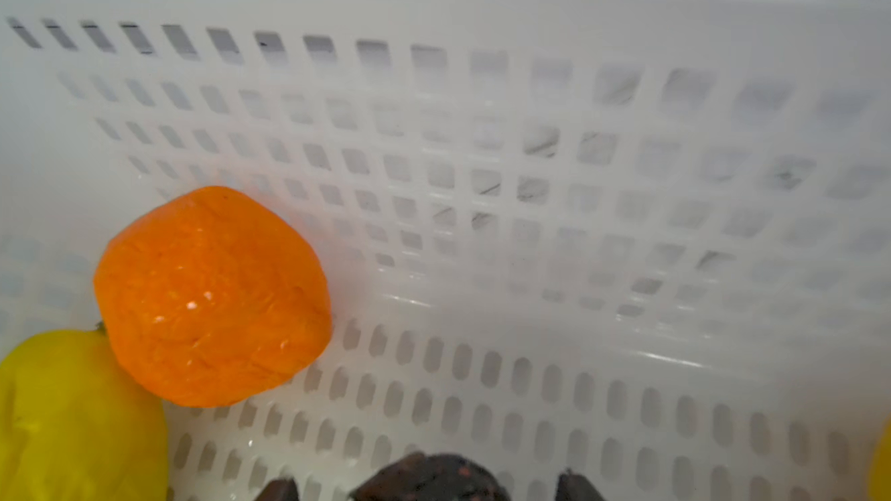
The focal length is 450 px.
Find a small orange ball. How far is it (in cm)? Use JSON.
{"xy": [210, 281], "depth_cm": 10.6}
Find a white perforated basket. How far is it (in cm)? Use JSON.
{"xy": [665, 164], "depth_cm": 8.2}
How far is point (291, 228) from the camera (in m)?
0.127
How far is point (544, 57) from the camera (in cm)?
7.2
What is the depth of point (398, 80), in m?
0.082
